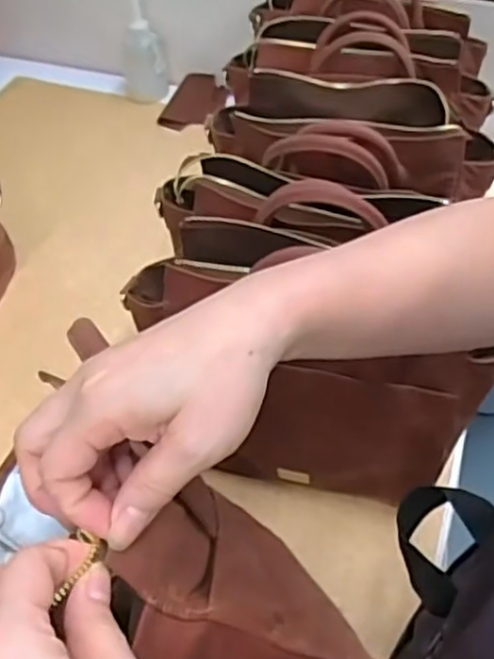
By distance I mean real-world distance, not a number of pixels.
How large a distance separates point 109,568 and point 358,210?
32.5 cm

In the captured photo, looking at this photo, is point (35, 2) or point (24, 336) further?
point (35, 2)

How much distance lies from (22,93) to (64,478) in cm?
91.3

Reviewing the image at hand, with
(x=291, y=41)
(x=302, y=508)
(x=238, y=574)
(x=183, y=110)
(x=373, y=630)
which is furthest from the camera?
(x=183, y=110)

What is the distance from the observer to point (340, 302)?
11.96 inches

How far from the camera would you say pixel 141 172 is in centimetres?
95.6

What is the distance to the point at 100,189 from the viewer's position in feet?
3.054

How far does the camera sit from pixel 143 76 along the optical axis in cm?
102.3

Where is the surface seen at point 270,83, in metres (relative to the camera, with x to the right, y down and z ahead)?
(0.024, -0.256, 0.707)

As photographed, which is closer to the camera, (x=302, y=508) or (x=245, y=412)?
(x=245, y=412)

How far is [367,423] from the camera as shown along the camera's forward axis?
0.542 metres

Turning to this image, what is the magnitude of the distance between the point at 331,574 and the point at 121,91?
31.60 inches

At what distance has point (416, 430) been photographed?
0.533 meters

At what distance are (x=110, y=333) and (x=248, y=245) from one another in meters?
0.271

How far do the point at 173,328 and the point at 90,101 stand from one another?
871 millimetres

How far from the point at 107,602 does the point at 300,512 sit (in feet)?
1.167

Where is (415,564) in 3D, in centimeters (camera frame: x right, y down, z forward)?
(10.0, 13.9, 41.3)

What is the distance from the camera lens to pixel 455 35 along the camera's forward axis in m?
0.755

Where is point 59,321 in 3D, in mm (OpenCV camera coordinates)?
(-208, -10, 770)

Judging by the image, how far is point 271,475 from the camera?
0.617 meters

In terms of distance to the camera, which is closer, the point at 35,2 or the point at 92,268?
the point at 92,268

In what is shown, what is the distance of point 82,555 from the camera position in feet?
0.930

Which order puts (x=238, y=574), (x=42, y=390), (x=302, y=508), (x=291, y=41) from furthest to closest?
1. (x=291, y=41)
2. (x=42, y=390)
3. (x=302, y=508)
4. (x=238, y=574)
